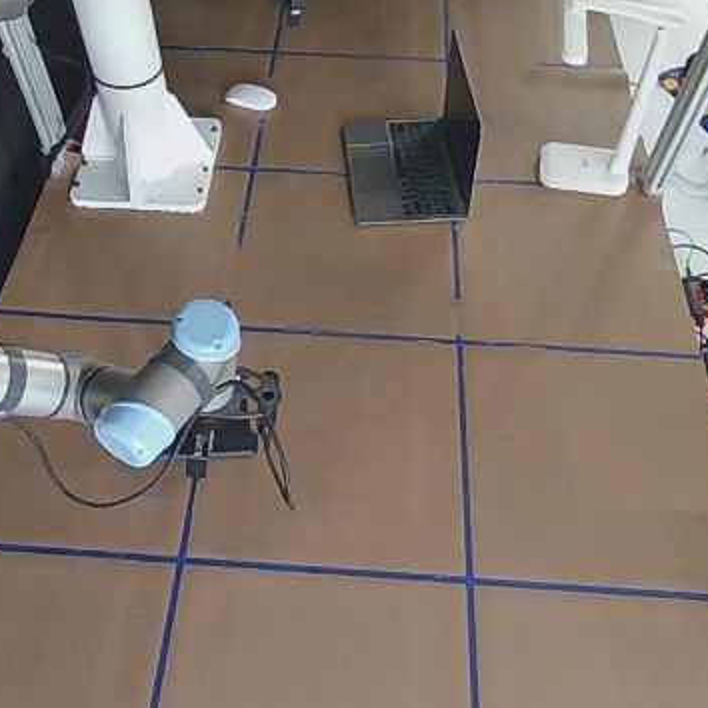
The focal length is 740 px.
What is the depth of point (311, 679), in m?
0.934
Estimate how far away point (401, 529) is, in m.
1.052
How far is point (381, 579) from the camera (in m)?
1.006
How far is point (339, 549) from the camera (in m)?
1.031
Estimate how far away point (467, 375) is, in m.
1.204
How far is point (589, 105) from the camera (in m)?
1.620
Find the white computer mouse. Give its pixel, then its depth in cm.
(239, 95), 158.6 cm
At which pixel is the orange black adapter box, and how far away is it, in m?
(705, 297), 1.379 m
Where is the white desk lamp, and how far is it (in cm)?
(565, 167), 145.2 cm
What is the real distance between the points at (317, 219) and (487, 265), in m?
0.329
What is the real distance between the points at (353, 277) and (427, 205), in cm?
23.0
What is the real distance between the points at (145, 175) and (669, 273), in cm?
98.5
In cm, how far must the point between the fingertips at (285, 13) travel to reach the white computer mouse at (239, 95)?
23.3
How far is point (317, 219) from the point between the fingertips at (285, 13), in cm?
39.5
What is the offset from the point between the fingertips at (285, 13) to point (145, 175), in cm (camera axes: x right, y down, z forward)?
-26.9, 30.3, 1.5
